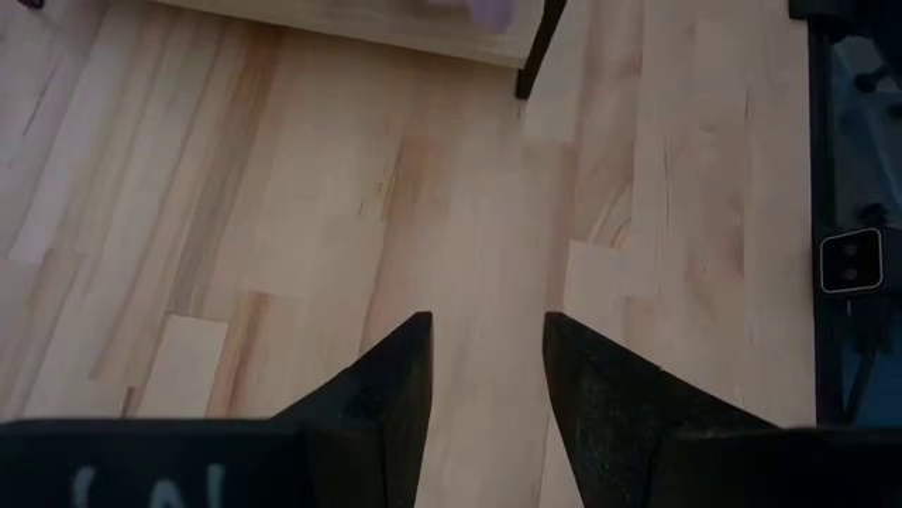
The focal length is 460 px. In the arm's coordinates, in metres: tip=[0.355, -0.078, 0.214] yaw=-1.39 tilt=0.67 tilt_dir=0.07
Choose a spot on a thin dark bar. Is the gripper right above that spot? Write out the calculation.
Thin dark bar: pixel (536, 50)
Where the gripper would land: (444, 384)
Offset right in the picture ≈ 0.058 m
Offset up in the picture ≈ 0.219 m
Picture right, in the arm's axes = (cos(yaw), sin(yaw)) = (cos(-1.39), sin(-1.39)) = (0.180, -0.984)
Picture up, in the arm's axes = (-sin(yaw), cos(yaw)) = (0.984, 0.180)
Move = offset right × picture right + offset up × picture up = 0.058 × (0.180, -0.984) + 0.219 × (0.984, 0.180) = (0.226, -0.018) m
Target = tip + move = (0.355, -0.078) + (0.226, -0.018) = (0.581, -0.096) m
Length of the move = √(0.226² + (-0.018)²) = 0.227 m
Lined up (within 0.02 m)? 0.227 ≥ 0.02, so no
